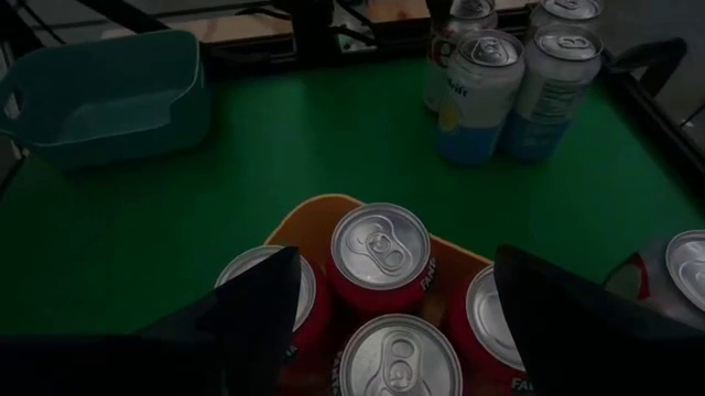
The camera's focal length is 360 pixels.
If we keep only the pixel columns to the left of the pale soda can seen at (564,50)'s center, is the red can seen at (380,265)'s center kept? Yes.
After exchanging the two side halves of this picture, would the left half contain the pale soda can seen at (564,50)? Yes.
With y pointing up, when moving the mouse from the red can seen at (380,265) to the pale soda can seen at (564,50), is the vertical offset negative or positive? Positive.
